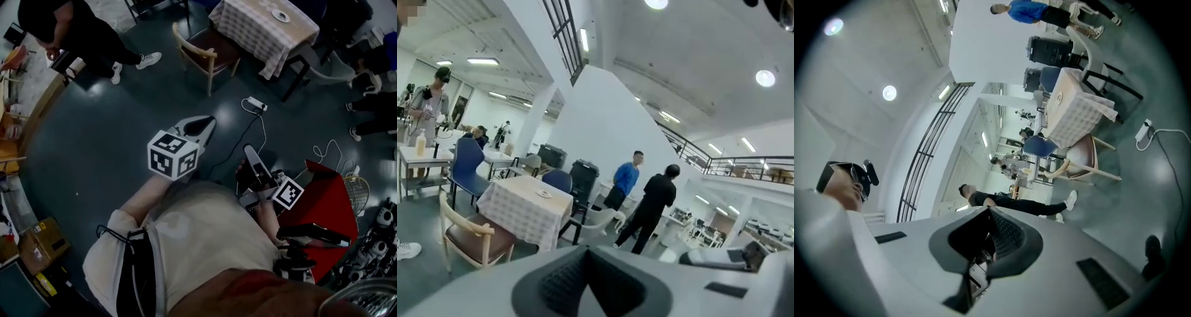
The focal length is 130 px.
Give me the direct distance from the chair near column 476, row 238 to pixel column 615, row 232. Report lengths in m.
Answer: 2.54 meters
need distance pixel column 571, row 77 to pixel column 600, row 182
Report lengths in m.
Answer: 3.06 meters
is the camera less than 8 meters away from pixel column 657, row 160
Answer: yes
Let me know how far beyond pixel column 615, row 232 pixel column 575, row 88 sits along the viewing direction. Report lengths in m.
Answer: 1.08 meters
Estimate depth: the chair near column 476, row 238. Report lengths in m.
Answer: 0.52 meters
